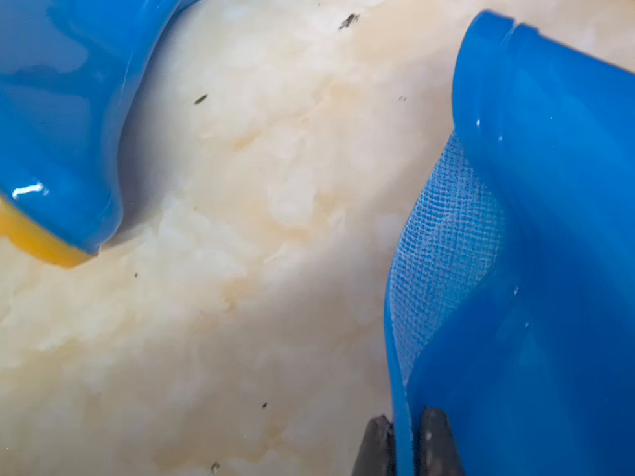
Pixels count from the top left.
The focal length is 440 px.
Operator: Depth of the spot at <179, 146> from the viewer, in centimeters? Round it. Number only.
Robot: 24
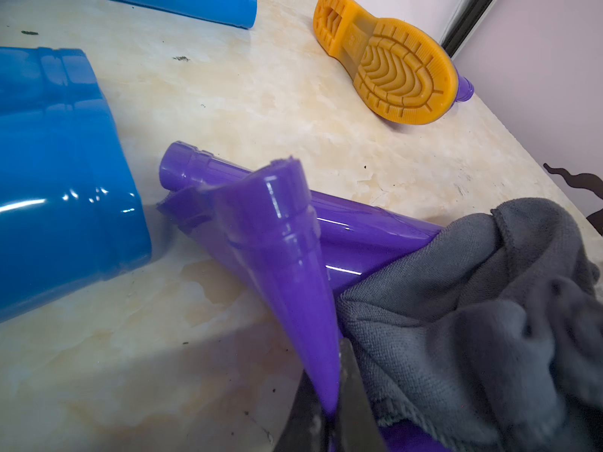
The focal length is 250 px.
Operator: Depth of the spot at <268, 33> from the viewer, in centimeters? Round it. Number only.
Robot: 31
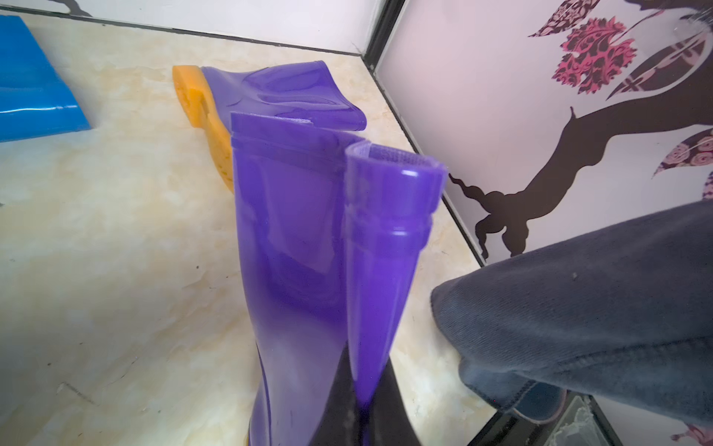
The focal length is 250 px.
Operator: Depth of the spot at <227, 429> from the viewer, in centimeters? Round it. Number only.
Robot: 23
